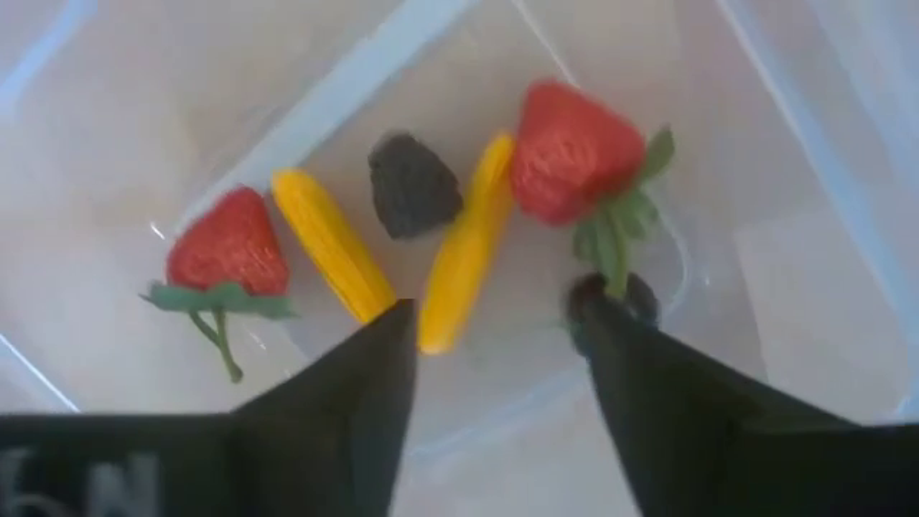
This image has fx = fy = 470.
In the approach direction, what's the distance between the fingertips and the dark berry? [cm] Roughly is fine.
Answer:
2 cm
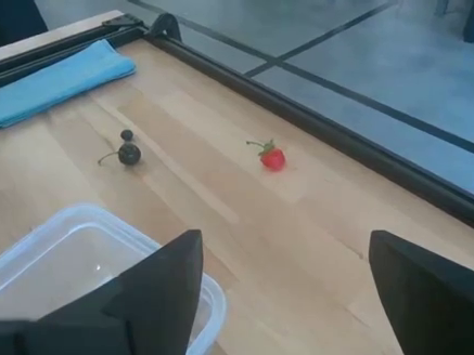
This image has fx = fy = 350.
In the approach direction, what's the distance between the fingertips and the dark round berry @ <130, 153>? [cm] Roughly is fine.
Answer:
32 cm
